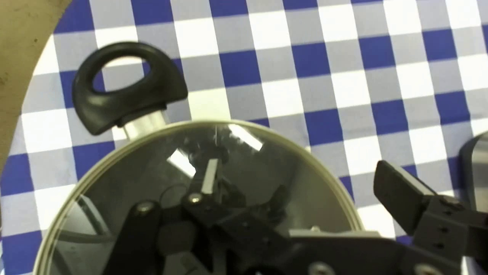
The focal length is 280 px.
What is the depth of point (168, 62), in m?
0.21
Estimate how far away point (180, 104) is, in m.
0.32
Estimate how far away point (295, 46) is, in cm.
33.7
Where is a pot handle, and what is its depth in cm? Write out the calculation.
Location: (129, 101)
Edges: (72, 102), (174, 62)
Size in the image = sqrt((174 - 72)^2 + (102 - 62)^2) = 110 px
Real size: about 8.2 cm
Depth = focal length * real size / size in the image = 280 * 8.2 / 110 = 20.9 cm
